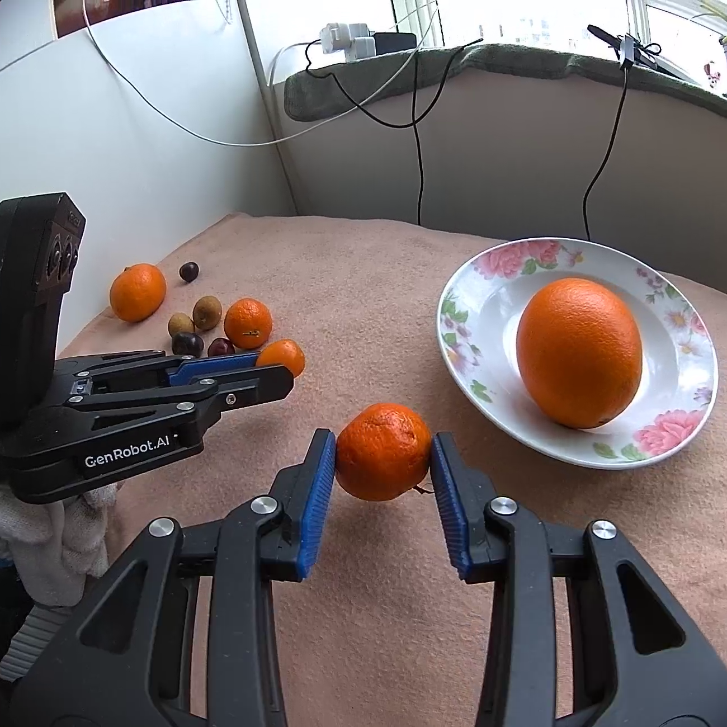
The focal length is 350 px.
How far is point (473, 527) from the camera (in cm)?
7.1
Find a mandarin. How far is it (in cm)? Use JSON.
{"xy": [384, 459], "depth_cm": 11.2}
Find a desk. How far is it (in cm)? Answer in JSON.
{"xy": [377, 269], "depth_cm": 29.1}
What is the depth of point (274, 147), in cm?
50.6
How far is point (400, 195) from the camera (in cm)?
46.6
